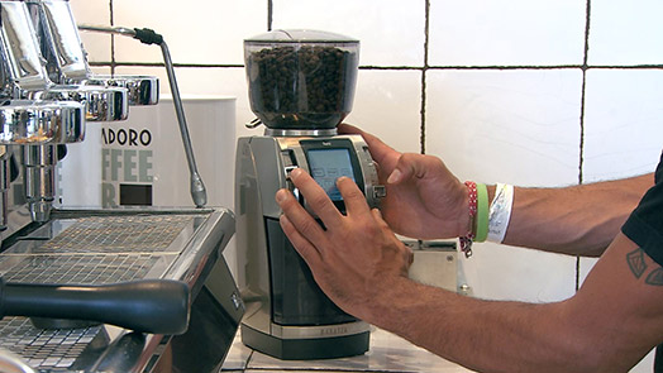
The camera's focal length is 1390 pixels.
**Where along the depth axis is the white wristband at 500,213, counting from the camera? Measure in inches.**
60.6 in

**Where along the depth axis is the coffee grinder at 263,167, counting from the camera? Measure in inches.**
57.8 in

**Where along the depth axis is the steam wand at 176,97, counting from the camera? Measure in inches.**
57.3 in

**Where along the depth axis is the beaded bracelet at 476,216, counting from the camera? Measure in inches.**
60.8 in

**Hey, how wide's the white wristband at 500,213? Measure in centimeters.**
2.3 cm

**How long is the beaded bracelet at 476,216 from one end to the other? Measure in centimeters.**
8.0 cm

